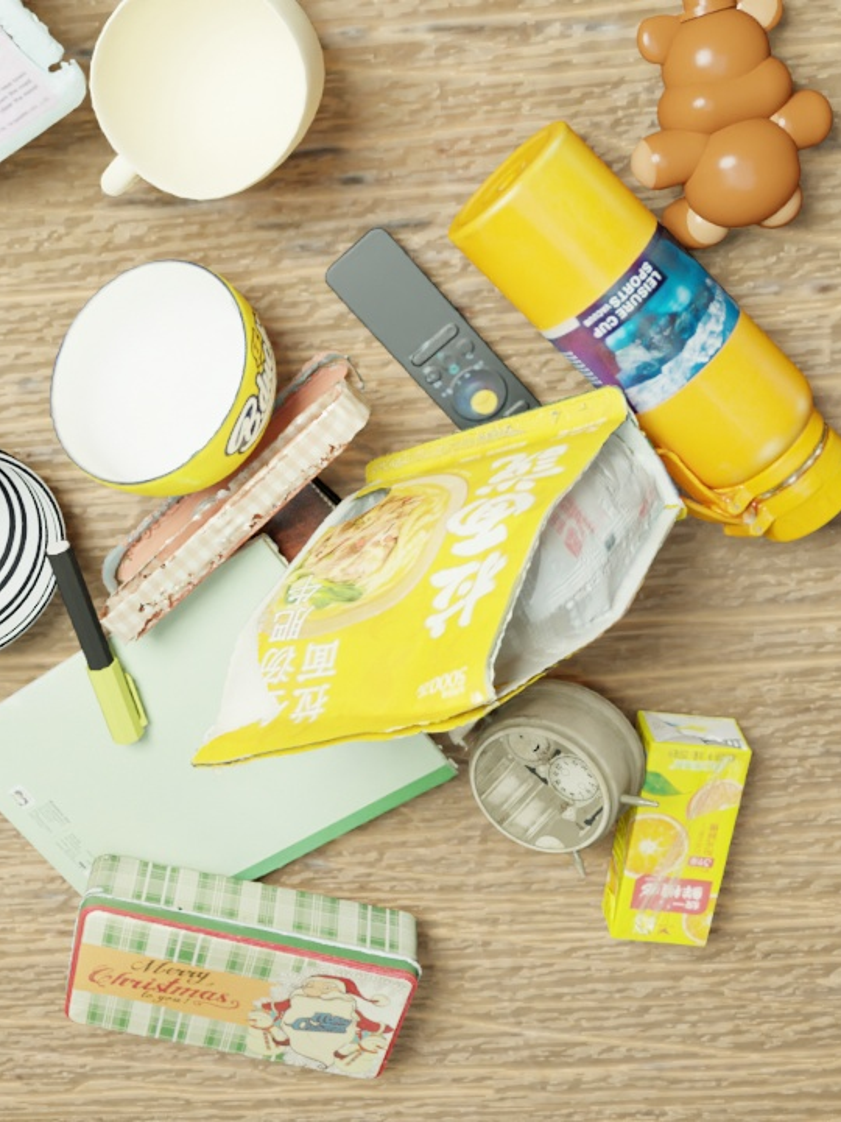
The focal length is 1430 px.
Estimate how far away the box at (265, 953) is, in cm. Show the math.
Opposite edges: (74, 933), (411, 1000)
Actual size parallel to the image plane ≈ 20.8 cm
Size in pixels = √((411 − 74)² + (1000 − 933)²) = 344 px
Depth = focal length × actual size / size in pixels = 1430 × 20.8 / 344 = 86.5 cm
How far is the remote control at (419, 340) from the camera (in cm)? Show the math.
Opposite edges: (351, 246), (504, 417)
Actual size parallel to the image plane ≈ 11.9 cm
Size in pixels = √((504 − 351)² + (417 − 246)²) = 229 px
Depth = focal length × actual size / size in pixels = 1430 × 11.9 / 229 = 74.3 cm
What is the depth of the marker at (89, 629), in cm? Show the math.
Opposite edges: (60, 540), (134, 743)
Actual size parallel to the image plane ≈ 11.8 cm
Size in pixels = √((134 − 60)² + (743 − 540)²) = 216 px
Depth = focal length × actual size / size in pixels = 1430 × 11.8 / 216 = 78.1 cm
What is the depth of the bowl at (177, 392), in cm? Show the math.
Opposite edges: (168, 259), (168, 496)
Actual size parallel to the image plane ≈ 12.0 cm
Size in pixels = 496 − 259 = 237 px
Depth = focal length × actual size / size in pixels = 1430 × 12.0 / 237 = 72.4 cm
